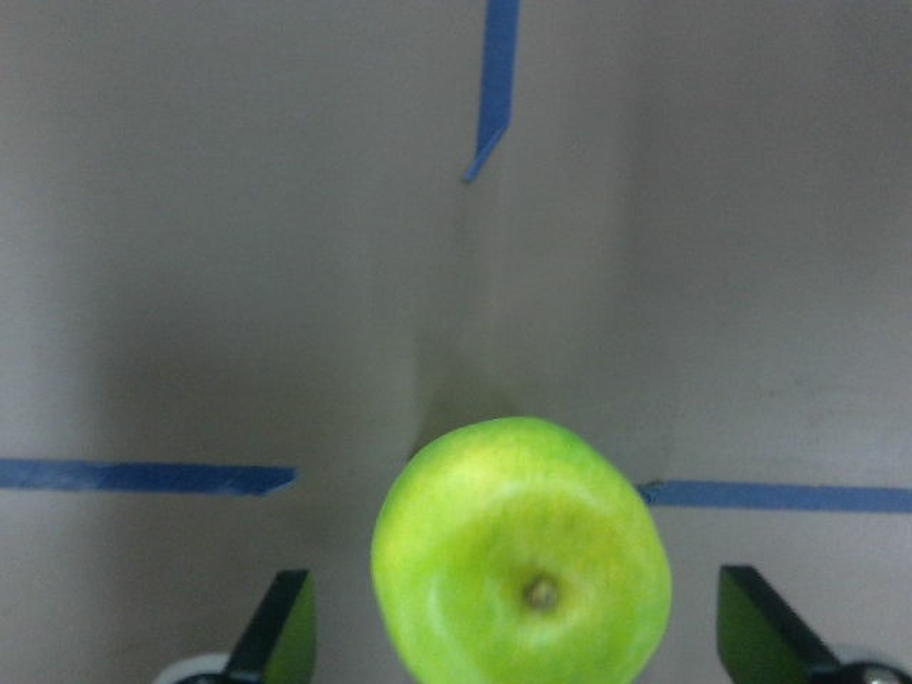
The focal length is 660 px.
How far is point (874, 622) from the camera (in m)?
0.251
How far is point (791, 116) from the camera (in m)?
0.214
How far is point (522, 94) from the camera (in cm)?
20.3
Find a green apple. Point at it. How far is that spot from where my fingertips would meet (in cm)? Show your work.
Where the fingertips would meet: at (511, 581), depth: about 16.0 cm
Green apple: at (520, 570), depth: about 17.0 cm
Forward = object depth - fingertip depth = 17.0 - 16.0 = 1.0 cm
Right of the fingertips: about 0.3 cm
Down from the fingertips: about 0.1 cm
Distance = sqrt(forward^2 + right^2 + down^2) = sqrt(1.0^2 + 0.3^2 + 0.1^2) = 1.0 cm
